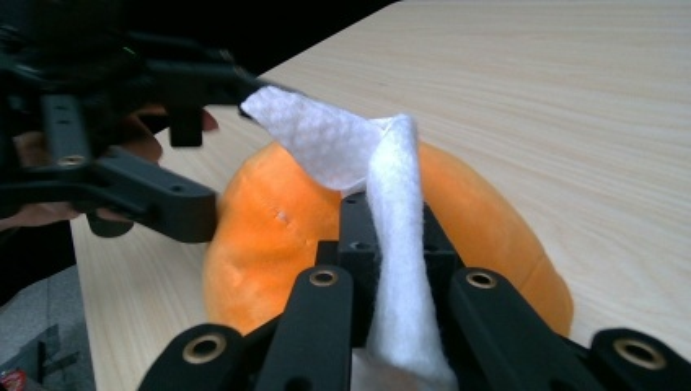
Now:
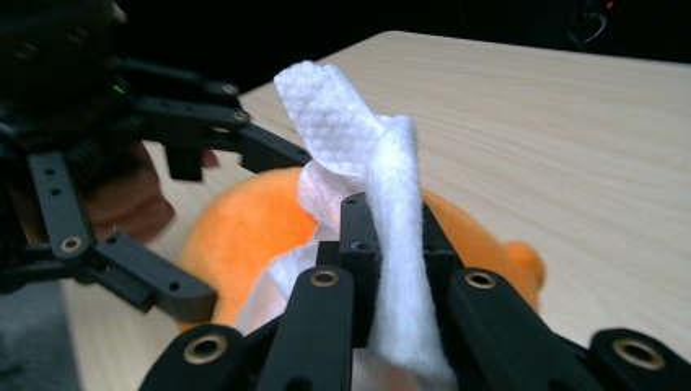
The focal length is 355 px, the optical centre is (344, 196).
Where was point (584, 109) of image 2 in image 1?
[613, 58]
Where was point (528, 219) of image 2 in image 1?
[550, 177]
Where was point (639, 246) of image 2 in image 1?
[681, 198]
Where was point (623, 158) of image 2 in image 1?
[660, 105]
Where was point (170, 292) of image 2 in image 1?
moved
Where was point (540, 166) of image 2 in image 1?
[562, 122]
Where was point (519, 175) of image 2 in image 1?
[538, 132]
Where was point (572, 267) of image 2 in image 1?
[601, 225]
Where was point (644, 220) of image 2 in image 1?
[687, 169]
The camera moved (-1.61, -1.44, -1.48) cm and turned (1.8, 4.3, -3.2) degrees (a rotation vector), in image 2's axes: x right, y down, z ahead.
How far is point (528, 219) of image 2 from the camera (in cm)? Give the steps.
Same point in image 1: (550, 177)
Lens distortion: small
Corrected for the turn = (550, 177) rotated by (-1.8, -4.3, 3.2) degrees = (516, 199)
Shift in y = 199 − 219 = -20 px
Pixels from centre = 199 − 196 = 3 px
Depth = (focal length × move down − pixels from centre × move ahead) / shift = (355 × (-1.44) − 3 × (-1.48)) / (-20) = (-511.2 − (-4.44)) / (-20) = -506.76 / (-20) = 25.3 cm
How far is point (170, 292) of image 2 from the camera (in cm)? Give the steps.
Same point in image 1: it moved, so can't triangulate
Depth ≈ 11.0 cm
